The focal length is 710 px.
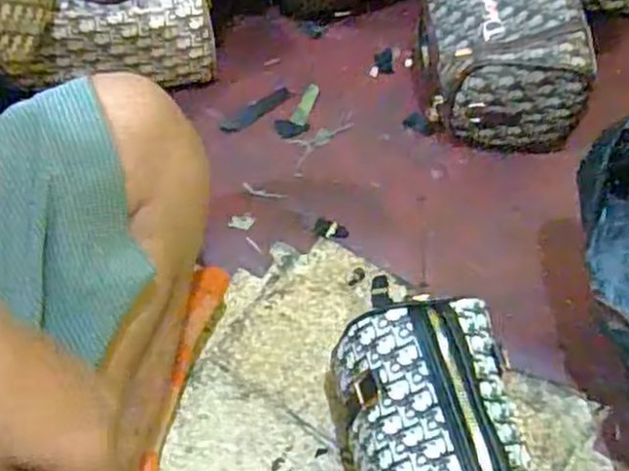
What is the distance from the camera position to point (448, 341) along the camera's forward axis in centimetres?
49.2

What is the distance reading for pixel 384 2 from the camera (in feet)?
2.960

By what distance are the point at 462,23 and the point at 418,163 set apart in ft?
0.539

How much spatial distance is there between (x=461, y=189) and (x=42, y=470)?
55.5cm

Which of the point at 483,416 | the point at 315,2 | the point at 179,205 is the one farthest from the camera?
the point at 315,2

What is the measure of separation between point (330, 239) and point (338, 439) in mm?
206

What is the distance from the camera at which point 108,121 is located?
46.1cm

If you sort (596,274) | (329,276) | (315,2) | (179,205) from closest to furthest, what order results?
(179,205) < (596,274) < (329,276) < (315,2)

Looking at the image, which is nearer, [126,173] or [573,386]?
[126,173]

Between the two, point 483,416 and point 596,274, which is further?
point 596,274

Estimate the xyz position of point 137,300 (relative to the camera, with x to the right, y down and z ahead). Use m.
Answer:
(-0.115, 0.042, 0.453)

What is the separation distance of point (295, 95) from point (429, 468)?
0.487 m

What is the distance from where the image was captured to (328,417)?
60.7 cm

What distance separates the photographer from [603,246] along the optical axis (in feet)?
1.989

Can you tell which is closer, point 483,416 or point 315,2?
point 483,416

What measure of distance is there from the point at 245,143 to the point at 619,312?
41.1 centimetres

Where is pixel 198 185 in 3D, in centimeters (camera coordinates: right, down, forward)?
(-8.6, -3.6, 52.4)

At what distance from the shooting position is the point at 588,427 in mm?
623

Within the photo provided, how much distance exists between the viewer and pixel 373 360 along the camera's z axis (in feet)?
1.669

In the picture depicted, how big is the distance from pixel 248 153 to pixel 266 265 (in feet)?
0.467

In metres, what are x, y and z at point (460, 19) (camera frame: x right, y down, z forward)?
(0.162, -0.239, 0.808)

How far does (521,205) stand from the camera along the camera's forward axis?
29.60 inches

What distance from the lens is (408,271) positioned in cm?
70.5
